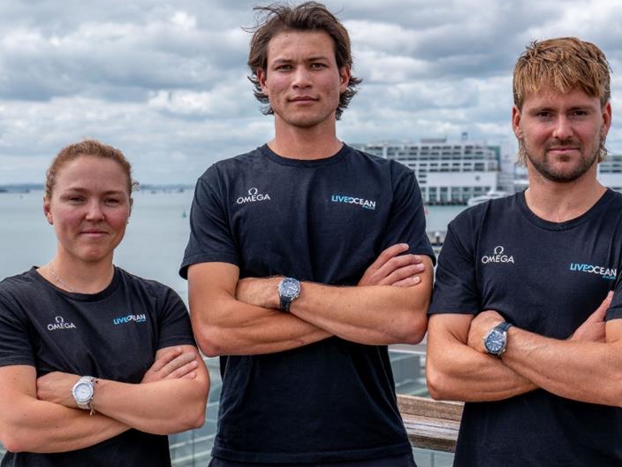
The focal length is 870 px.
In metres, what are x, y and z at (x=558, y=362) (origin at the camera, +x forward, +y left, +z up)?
(2.28, -0.65, -0.34)

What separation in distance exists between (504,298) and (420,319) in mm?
320

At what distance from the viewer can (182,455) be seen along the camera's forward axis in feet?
12.1

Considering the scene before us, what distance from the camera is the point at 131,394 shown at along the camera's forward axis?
7.97 feet

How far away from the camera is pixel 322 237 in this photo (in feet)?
8.88

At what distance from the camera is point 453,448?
2.92 meters

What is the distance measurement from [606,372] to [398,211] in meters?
0.85

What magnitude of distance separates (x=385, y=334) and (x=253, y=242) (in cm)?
50

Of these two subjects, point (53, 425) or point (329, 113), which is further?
point (329, 113)

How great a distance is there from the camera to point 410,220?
2799 millimetres

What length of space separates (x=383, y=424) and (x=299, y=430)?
26 centimetres

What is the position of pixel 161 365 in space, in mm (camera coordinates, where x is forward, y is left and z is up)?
(2549, 439, -388)

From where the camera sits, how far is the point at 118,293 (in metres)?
2.58

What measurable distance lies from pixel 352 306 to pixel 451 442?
0.68 meters

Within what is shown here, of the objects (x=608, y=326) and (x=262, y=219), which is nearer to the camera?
(x=608, y=326)

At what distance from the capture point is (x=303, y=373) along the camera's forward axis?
2627mm

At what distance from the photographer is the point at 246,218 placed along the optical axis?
273cm

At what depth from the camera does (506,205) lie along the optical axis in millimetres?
2561

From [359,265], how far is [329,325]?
0.76ft

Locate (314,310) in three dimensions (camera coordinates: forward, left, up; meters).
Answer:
(2.58, -0.01, -0.23)
